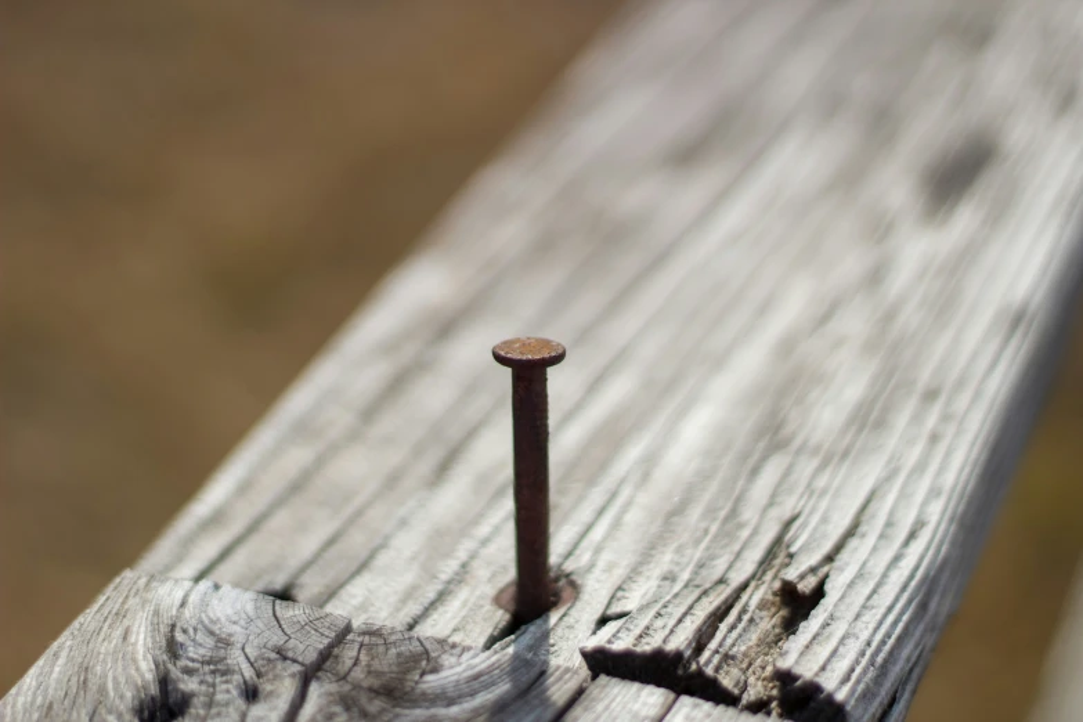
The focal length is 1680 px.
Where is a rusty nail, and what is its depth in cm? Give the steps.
Position in the image: (531, 470)
Opposite edges: (529, 338), (531, 620)
Span in pixels = √((531 − 529)² + (620 − 338)²) = 282 px
True span ≈ 3.5 cm
Distance = focal length × true span / span in pixels = 1680 × 3.5 / 282 = 20.9 cm
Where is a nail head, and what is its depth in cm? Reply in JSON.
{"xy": [529, 353], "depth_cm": 20.7}
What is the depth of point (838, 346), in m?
0.257
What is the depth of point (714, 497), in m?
0.226
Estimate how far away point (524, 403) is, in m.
0.207
